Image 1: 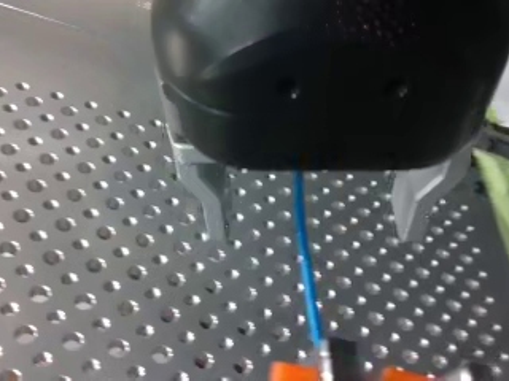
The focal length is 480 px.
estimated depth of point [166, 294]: 249 mm.
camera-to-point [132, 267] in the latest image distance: 253 mm.
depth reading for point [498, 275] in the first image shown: 338 mm.
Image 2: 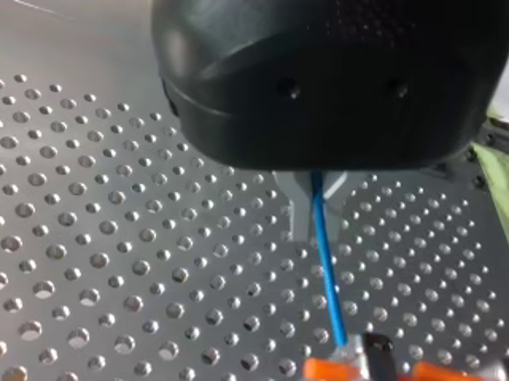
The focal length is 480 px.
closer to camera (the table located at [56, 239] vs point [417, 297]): The table located at [56, 239].
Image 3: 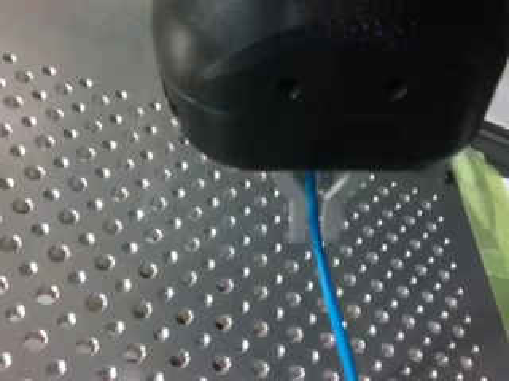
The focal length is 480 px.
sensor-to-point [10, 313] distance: 202 mm.
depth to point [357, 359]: 258 mm.
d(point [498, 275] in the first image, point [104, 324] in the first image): 268 mm.
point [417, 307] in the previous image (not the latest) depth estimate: 296 mm.
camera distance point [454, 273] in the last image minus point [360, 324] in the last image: 59 mm.
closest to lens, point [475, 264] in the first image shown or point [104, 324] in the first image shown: Point [104, 324] in the first image shown.
